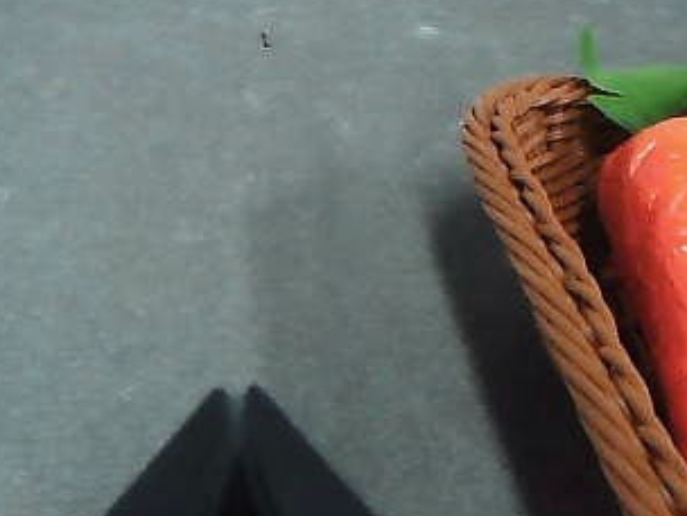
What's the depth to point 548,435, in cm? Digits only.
29.4

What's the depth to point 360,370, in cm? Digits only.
30.9

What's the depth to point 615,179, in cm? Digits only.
29.0

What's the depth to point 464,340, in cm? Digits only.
32.2

